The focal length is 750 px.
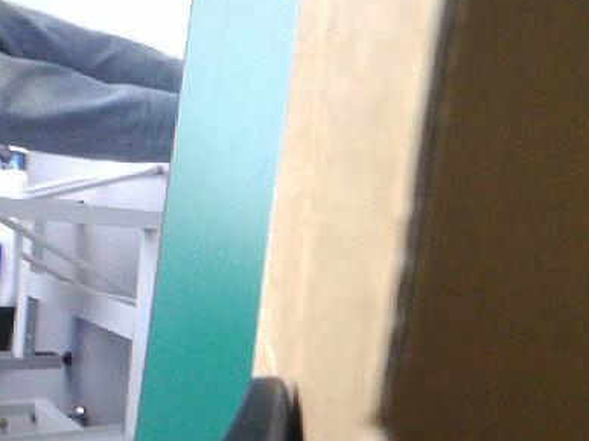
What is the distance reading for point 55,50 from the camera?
123.1 cm

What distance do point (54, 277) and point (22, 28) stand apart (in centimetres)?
112.2

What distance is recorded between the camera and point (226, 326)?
429 millimetres

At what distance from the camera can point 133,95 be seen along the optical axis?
1267mm

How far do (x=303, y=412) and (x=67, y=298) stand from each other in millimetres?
2109

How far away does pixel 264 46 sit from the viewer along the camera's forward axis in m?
0.423

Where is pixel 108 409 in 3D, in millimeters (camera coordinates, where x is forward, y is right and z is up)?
(2027, -500, -512)

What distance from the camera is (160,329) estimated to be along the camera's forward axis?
488 mm

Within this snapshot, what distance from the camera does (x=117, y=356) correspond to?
200.0 cm

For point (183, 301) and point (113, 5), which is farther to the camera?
point (113, 5)

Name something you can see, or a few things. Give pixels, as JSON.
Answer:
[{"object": "board", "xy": [577, 212]}]

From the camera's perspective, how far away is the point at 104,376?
2.063 meters

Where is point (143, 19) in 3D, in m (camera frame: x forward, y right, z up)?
(1.848, -0.366, 0.491)

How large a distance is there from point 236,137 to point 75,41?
36.19 inches

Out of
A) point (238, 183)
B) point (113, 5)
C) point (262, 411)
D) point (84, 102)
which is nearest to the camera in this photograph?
point (262, 411)

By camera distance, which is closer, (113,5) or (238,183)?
(238,183)

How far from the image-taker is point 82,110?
1.205m
